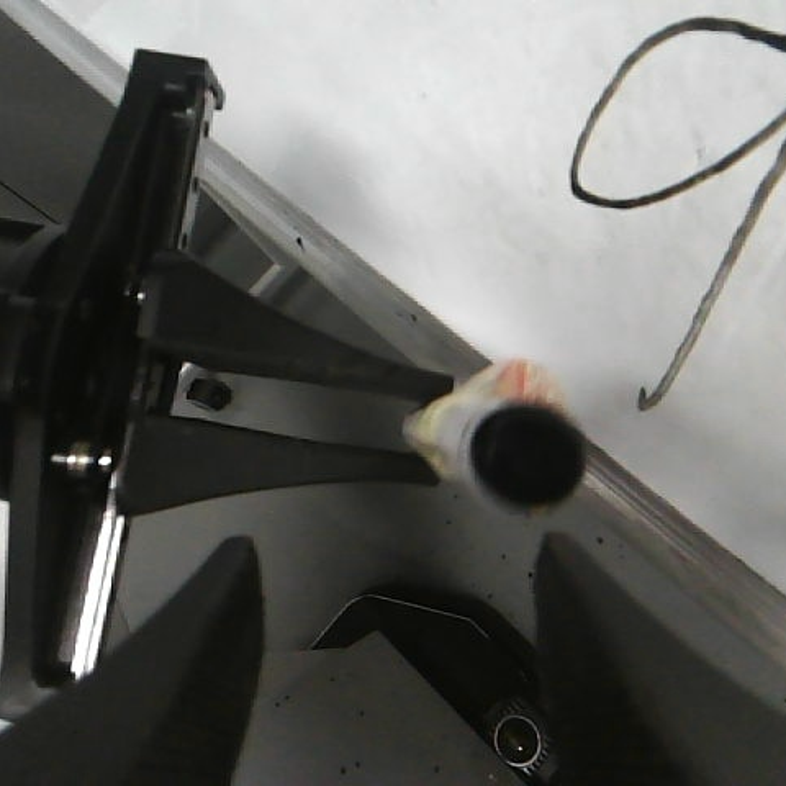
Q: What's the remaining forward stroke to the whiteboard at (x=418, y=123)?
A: About 166 mm, forward only.
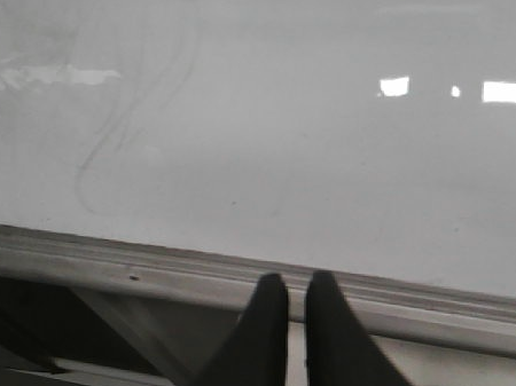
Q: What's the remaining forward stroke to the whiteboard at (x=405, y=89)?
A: About 76 mm, forward only.
